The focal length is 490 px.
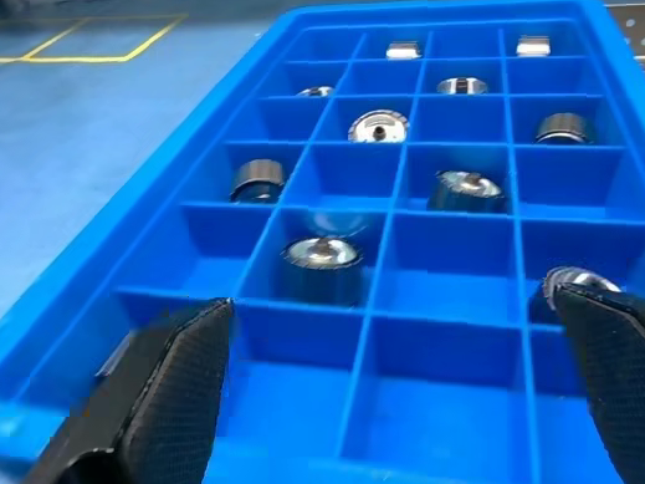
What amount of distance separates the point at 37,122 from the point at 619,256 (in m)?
0.486

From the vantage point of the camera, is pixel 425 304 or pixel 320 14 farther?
pixel 320 14

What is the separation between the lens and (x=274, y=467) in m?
0.113

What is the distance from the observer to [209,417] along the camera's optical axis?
0.298ft

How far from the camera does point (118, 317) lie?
199mm

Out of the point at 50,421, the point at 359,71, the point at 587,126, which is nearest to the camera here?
the point at 50,421

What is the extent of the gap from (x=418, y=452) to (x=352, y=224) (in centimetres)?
9.9

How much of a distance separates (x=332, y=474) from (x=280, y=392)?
0.084m

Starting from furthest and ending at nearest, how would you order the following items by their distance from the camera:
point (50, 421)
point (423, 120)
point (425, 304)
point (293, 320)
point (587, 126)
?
1. point (423, 120)
2. point (587, 126)
3. point (425, 304)
4. point (293, 320)
5. point (50, 421)

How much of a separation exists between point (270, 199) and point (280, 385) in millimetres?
96

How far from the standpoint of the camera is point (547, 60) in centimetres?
32.0

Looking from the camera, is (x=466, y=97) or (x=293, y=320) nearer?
(x=293, y=320)

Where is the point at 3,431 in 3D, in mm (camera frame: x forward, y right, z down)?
(136, -85, 50)

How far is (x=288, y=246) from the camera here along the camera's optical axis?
0.216 meters

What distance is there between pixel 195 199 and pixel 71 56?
485 mm

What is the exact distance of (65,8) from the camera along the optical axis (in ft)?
2.714

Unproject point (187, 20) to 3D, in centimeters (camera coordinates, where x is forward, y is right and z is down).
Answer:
(67.4, -18.2, -29.9)

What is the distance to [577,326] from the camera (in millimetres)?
95

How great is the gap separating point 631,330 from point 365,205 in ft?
0.667

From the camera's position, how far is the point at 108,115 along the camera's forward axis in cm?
46.0

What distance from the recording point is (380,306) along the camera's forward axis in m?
0.190

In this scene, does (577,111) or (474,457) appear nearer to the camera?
(474,457)

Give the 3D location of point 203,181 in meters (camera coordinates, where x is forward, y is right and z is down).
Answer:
(0.263, -0.062, -0.032)
